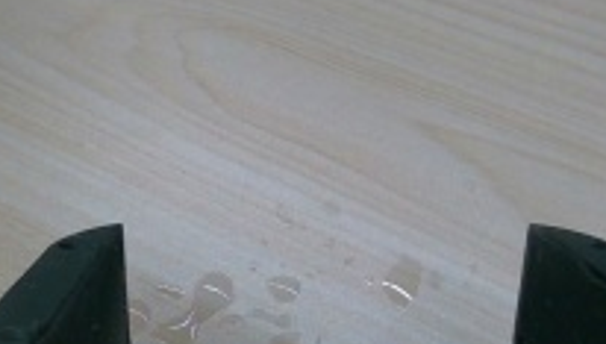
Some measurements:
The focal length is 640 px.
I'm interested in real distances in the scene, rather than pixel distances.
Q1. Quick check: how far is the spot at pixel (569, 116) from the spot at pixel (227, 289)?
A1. The distance is about 10.3 centimetres.

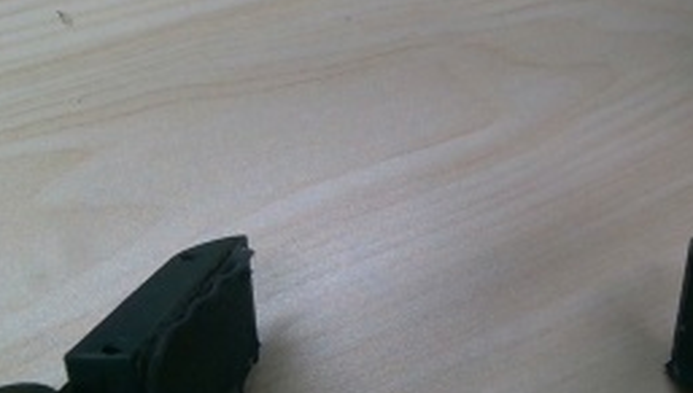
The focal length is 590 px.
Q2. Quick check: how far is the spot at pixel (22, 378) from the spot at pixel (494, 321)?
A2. The distance is about 8.5 centimetres.

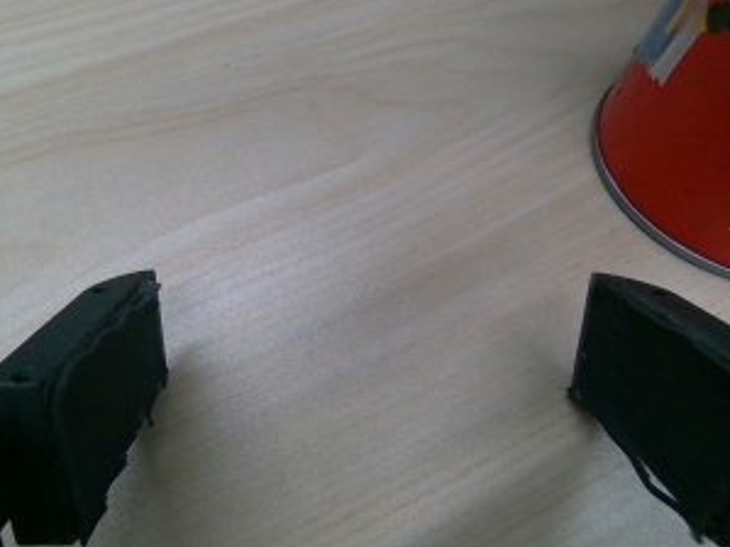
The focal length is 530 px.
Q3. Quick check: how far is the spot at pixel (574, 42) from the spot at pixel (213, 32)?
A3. The distance is about 10.3 centimetres.

